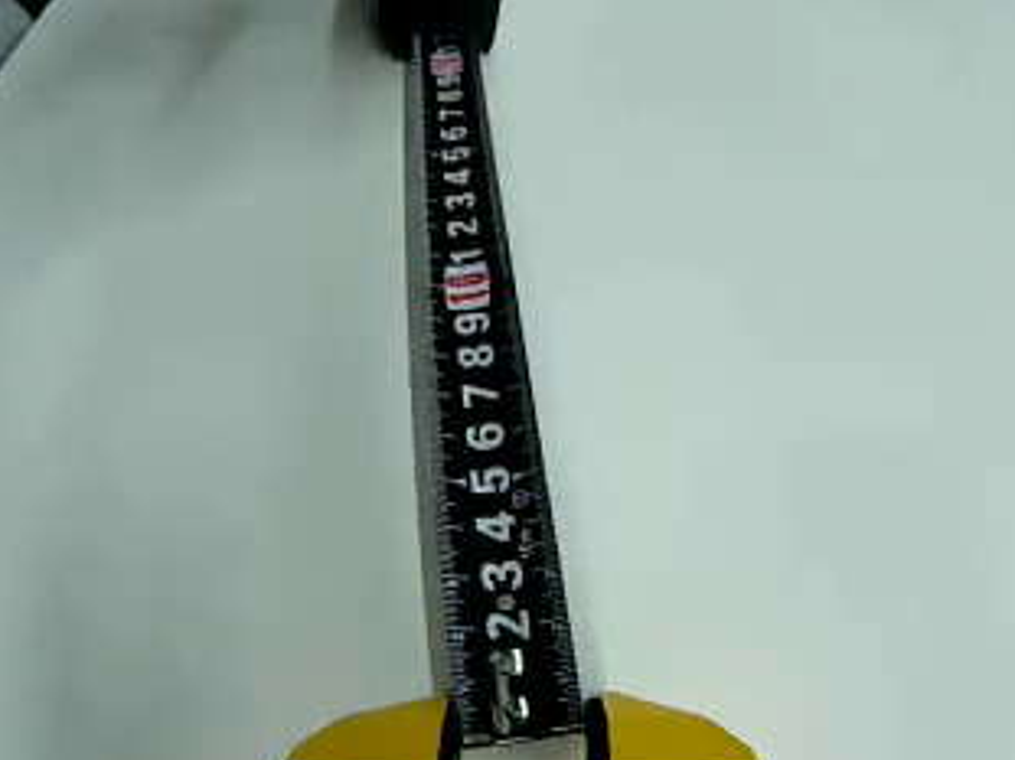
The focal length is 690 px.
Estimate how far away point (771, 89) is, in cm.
22.2
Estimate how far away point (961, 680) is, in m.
0.12
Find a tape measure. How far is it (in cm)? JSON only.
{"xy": [510, 676], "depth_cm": 11.5}
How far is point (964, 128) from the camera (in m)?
0.22
